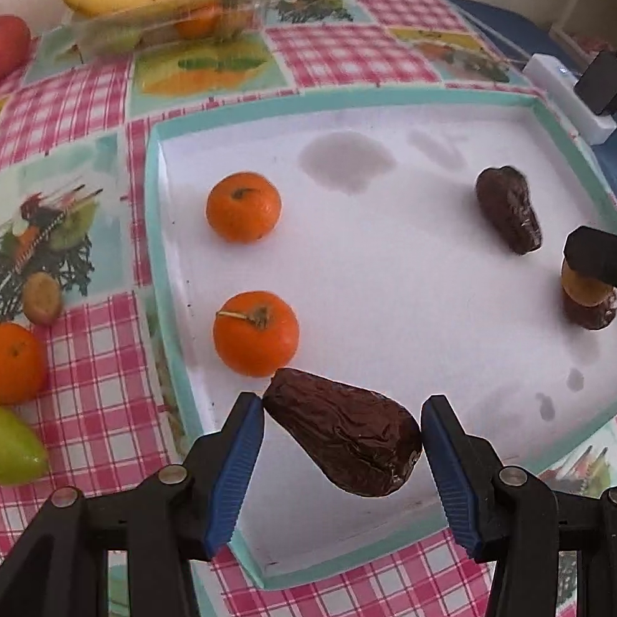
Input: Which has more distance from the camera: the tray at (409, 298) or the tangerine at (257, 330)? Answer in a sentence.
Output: The tray lies farther out.
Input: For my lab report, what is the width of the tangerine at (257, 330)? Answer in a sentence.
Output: It measures about 3.5 cm.
